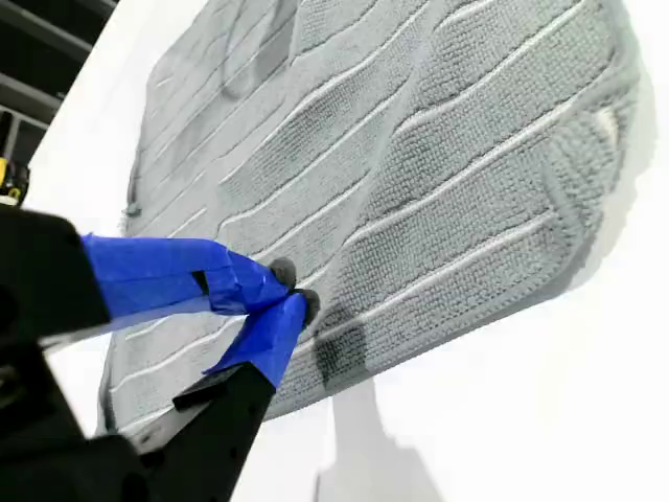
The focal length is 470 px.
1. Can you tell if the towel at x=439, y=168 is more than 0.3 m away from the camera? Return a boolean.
false
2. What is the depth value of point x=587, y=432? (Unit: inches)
4.0 in
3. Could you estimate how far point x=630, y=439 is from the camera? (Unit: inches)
3.7 in
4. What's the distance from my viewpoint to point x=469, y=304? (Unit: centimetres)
12.2 cm
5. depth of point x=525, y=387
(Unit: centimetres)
11.2 cm
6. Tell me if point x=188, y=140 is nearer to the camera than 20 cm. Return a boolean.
false
